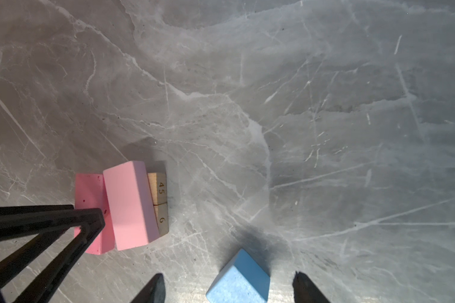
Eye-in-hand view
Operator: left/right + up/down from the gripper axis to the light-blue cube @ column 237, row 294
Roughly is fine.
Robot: Aligning the claw with the light-blue cube @ column 237, row 294 in gripper coordinates takes 1 centimeter right and 4 centimeters down.
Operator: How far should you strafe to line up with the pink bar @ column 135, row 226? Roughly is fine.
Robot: Relative to the jaws, the side-to-side position of the pink bar @ column 135, row 226 is 7 centimeters left.
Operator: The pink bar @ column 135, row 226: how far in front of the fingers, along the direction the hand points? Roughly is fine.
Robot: The along-axis distance from the fingertips to the pink bar @ column 135, row 226 works out to 6 centimeters.
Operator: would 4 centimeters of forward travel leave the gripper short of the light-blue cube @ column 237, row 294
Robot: No.
